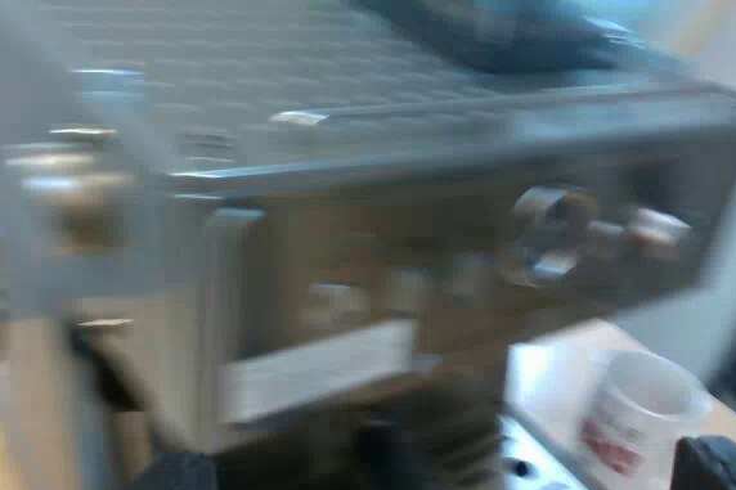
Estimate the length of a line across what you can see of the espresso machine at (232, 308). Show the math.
Actual size ≈ 30.1 cm
Edges: (9, 308), (619, 308)
Apparent size = 619 - 9 = 610 px
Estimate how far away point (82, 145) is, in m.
0.258
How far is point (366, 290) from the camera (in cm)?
25.8
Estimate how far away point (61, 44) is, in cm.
25.9
